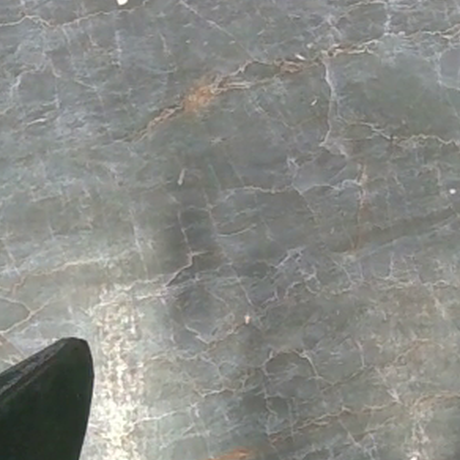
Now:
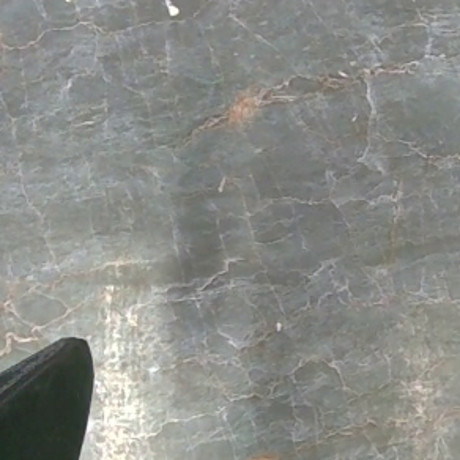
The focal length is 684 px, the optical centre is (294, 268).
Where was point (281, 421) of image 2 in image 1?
[254, 414]
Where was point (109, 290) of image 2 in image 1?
[71, 290]
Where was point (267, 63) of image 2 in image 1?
[221, 49]
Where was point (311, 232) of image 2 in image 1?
[275, 221]
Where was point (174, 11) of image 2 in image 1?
[122, 0]
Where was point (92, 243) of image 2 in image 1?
[51, 243]
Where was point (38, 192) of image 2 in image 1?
out of view
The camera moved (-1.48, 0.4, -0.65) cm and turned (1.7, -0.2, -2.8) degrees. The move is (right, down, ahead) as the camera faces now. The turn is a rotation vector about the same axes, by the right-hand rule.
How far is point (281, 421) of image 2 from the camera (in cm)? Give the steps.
Same point in image 1: (254, 414)
Lens distortion: small
Without the rotation = (254, 414) rotated by (-1.7, 0.2, 2.8) degrees = (249, 433)
Parallax in x = 249 - 281 = -32 px
Pixels from centre = 249 - 294 = -45 px
Depth = (focal length * move right - pixels from centre * move ahead) / parallax = (684 * (-1.48) - (-45) * (-0.65)) / (-32) = (-1012.32 - 29.25) / (-32) = -1041.57 / (-32) = 32.5 cm
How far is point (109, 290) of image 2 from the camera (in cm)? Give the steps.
Same point in image 1: (71, 290)
Lens distortion: small
Without the rotation = (71, 290) rotated by (-1.7, 0.2, 2.8) degrees = (72, 299)
Parallax in x = 72 - 109 = -37 px
Pixels from centre = 72 - 294 = -222 px
Depth = (focal length * move right - pixels from centre * move ahead) / parallax = (684 * (-1.48) - (-222) * (-0.65)) / (-37) = (-1012.32 - 144.3) / (-37) = -1156.62 / (-37) = 31.3 cm
